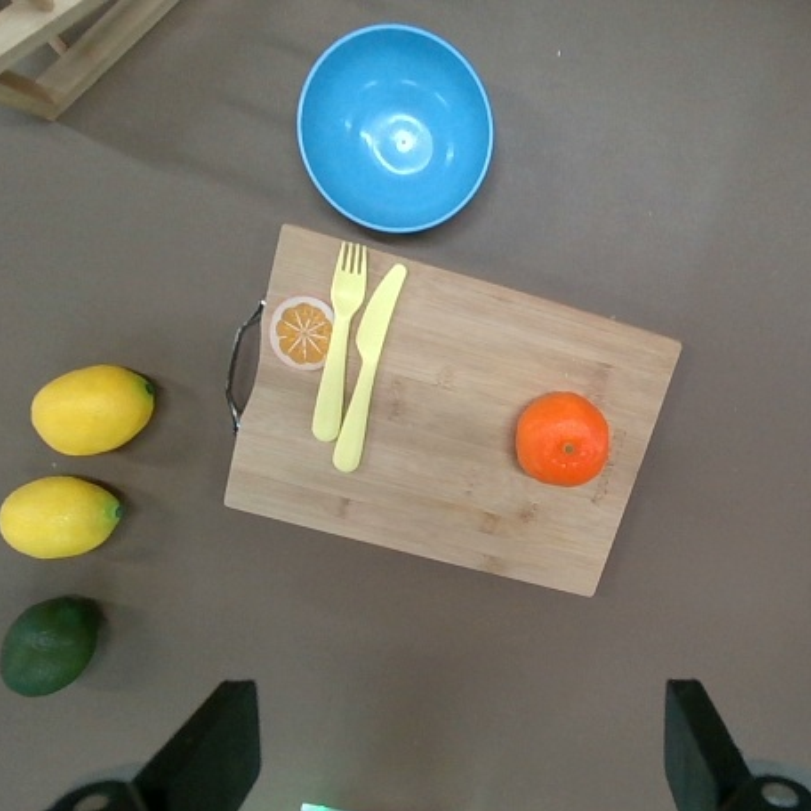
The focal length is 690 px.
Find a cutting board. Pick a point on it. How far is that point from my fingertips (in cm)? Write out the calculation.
Where the fingertips would meet: at (463, 695), depth ≈ 16.4 cm
Cutting board: at (449, 409), depth ≈ 56.5 cm
Forward = object depth − fingertip depth = 56.5 − 16.4 = 40.1 cm
Right of the fingertips ≈ -3.7 cm
Down from the fingertips ≈ -8.2 cm
Straight-line distance = √(forward² + right² + down²) = √(40.1² + (-3.7)² + (-8.2)²) = 41.1 cm
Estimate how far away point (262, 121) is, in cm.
51.4
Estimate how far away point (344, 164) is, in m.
0.501
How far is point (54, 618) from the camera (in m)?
0.558
